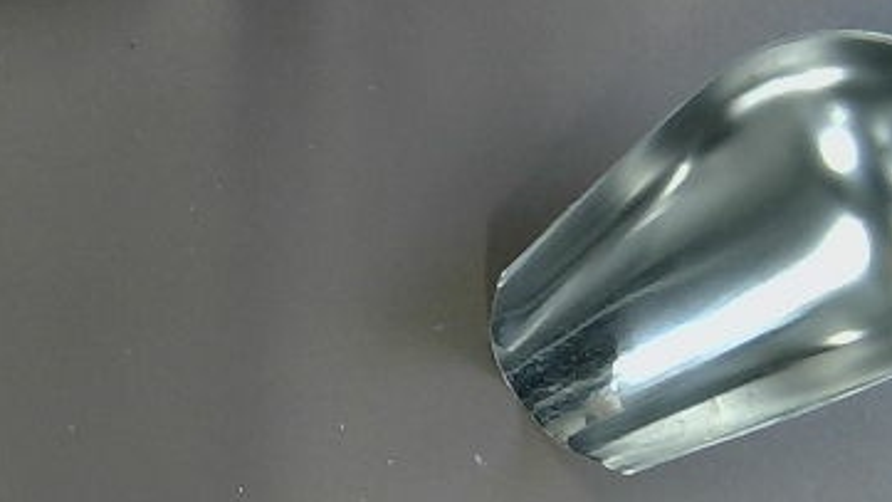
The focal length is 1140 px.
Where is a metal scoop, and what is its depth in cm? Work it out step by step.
Location: (752, 253)
Opposite edges: (750, 58), (874, 386)
Size in pixels = sqrt((874 - 750)^2 + (386 - 58)^2) = 351 px
Real size: about 9.9 cm
Depth = focal length * real size / size in pixels = 1140 * 9.9 / 351 = 32.2 cm
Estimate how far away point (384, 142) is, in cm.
35.8
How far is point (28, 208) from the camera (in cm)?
36.4
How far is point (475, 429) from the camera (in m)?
0.356
